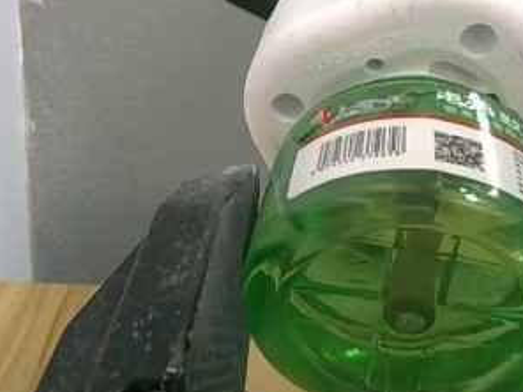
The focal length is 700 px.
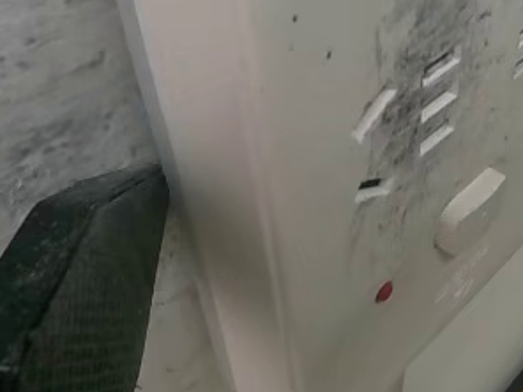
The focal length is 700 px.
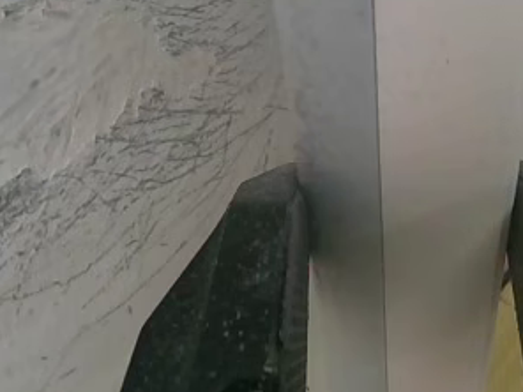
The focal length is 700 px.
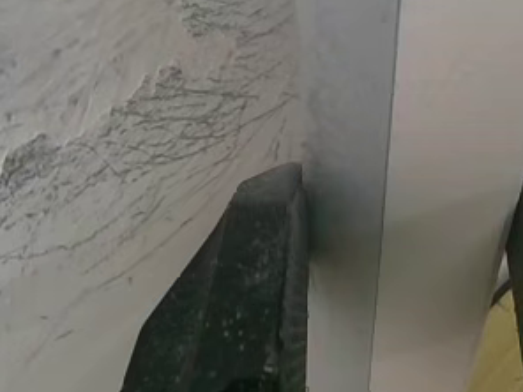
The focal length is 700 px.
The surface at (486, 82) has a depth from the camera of 0.071 m.
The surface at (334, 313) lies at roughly 0.100 m from the camera.
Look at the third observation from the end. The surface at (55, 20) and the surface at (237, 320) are 0.055 m apart.
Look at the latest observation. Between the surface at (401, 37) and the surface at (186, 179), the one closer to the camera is the surface at (401, 37).
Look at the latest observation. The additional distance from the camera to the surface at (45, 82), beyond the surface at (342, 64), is 0.041 m.
